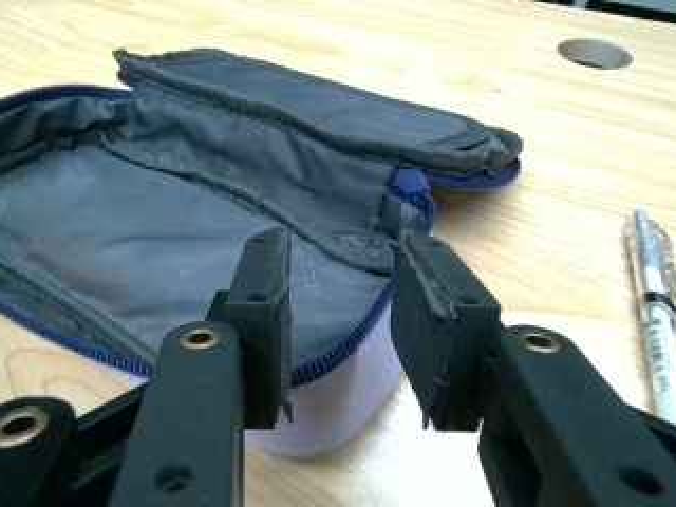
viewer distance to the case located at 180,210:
208 mm
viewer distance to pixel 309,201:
207 mm
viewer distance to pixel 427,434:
152 mm
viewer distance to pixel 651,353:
169 mm
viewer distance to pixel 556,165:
253 mm
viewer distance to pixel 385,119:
224 mm
